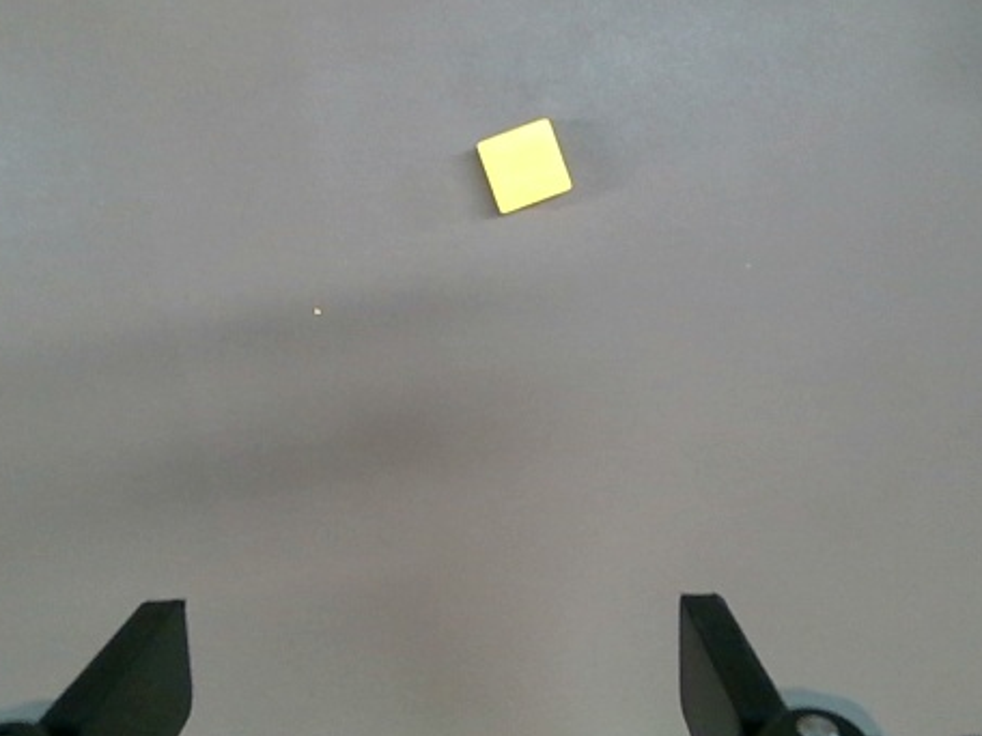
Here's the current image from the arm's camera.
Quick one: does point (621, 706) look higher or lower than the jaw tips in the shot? lower
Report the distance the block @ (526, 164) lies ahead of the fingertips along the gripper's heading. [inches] 15.1 in
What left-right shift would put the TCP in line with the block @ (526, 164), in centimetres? right: 3.8 cm
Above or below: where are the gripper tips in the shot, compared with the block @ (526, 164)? below
